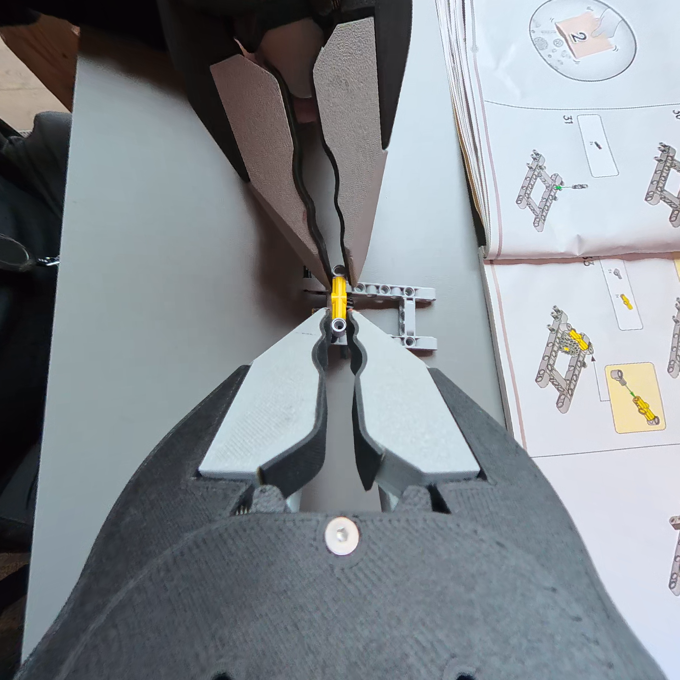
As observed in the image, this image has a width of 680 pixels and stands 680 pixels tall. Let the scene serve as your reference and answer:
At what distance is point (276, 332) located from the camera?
18.4cm

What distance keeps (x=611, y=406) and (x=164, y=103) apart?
368 millimetres

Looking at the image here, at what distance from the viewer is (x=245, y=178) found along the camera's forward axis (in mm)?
129

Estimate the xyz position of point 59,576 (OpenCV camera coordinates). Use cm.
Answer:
(-15.4, 13.0, 15.7)

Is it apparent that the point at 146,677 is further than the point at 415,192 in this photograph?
No

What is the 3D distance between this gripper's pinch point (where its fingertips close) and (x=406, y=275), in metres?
0.067

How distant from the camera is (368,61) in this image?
0.357 ft

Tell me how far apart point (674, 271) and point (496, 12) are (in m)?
0.239

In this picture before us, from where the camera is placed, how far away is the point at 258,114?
0.387 ft

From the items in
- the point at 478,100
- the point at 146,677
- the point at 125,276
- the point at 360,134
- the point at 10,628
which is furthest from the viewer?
the point at 10,628

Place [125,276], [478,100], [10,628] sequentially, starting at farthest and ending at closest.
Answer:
[10,628], [478,100], [125,276]

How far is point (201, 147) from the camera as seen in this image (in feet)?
0.667

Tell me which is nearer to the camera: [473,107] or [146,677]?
[146,677]

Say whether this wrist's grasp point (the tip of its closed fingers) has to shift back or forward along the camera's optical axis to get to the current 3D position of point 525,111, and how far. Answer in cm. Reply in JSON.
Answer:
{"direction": "forward", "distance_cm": 5.7}

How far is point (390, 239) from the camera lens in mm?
197

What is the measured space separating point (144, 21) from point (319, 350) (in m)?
0.290

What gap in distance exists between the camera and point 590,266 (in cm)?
19.3

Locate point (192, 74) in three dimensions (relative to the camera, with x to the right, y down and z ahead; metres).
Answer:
(-0.058, -0.105, 0.113)

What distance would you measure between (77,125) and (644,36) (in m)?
0.436

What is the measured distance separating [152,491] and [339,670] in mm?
47

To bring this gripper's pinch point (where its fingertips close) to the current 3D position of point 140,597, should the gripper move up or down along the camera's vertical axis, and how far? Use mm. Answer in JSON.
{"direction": "down", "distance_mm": 52}

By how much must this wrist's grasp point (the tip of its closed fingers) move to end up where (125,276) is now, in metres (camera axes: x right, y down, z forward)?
(-0.140, -0.028, 0.034)

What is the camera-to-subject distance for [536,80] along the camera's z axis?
216mm

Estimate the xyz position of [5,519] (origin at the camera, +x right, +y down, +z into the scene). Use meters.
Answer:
(-0.288, 0.154, 0.246)

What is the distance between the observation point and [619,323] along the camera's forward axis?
0.186 m

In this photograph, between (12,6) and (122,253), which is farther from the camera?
(12,6)

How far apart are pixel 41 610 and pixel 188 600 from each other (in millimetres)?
208
